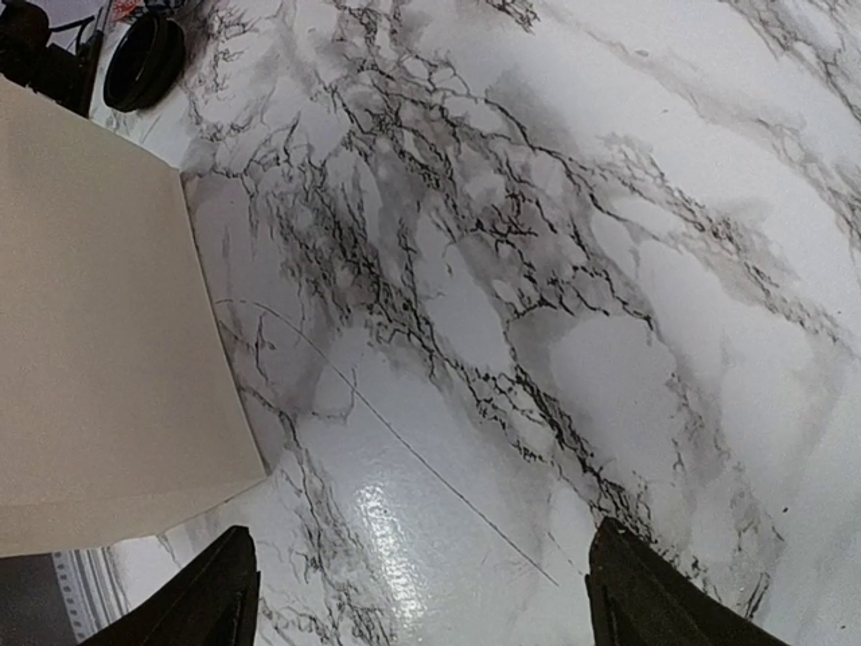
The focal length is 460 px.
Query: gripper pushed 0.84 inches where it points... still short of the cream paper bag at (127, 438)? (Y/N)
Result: Y
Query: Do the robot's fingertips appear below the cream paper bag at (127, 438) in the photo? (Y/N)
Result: Y.
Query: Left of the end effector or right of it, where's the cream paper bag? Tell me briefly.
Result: My answer: left.
